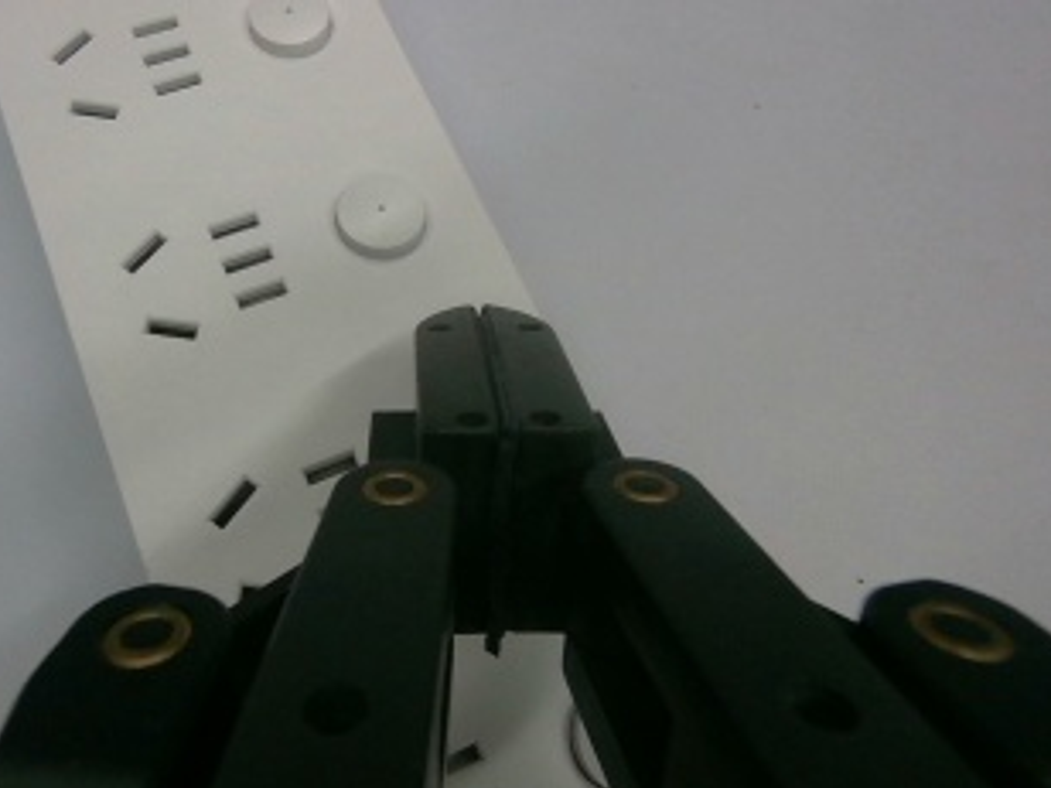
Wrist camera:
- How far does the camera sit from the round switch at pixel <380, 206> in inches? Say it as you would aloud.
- five inches
